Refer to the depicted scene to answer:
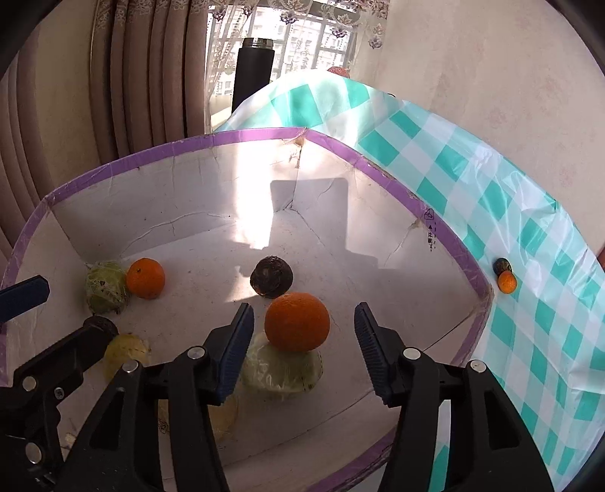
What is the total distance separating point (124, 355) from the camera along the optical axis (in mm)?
123

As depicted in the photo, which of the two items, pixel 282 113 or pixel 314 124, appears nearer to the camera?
pixel 282 113

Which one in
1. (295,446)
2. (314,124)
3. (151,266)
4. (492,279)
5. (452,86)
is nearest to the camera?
(295,446)

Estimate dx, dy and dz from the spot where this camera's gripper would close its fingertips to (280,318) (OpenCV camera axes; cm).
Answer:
(-1.6, 0.5, 1.0)

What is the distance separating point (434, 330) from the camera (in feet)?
0.534

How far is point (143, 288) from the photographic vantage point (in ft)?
0.584

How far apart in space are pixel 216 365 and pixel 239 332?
0.078 ft

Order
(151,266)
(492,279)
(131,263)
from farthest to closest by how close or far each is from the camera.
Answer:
1. (492,279)
2. (131,263)
3. (151,266)

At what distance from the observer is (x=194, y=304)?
7.98 inches

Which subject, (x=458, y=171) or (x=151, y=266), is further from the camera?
(x=458, y=171)

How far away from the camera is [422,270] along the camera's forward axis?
17.2 cm

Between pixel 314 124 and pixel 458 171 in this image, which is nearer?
pixel 314 124

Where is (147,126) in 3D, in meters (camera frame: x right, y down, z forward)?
(-0.464, -0.365, 0.498)

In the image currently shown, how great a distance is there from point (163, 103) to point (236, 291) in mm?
623

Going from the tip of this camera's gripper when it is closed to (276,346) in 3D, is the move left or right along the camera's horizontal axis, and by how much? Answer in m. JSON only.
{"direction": "left", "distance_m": 0.019}

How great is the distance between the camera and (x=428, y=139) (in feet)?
1.204

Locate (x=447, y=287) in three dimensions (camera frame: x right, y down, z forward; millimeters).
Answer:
(107, 27, 150)

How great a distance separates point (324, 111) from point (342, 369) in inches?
11.37

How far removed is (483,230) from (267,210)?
0.374m

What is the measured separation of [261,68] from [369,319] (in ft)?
1.354

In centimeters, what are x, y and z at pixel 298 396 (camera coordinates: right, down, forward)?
(-0.5, 11.8, 16.3)

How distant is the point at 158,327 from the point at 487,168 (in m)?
0.544

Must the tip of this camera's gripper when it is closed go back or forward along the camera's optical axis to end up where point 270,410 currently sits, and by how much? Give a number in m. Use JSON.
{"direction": "forward", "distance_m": 0.022}

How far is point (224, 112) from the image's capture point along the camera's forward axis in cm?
57.5

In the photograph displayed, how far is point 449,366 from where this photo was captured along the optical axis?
2.72 inches

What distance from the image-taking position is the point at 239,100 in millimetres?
343

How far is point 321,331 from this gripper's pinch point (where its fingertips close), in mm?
22
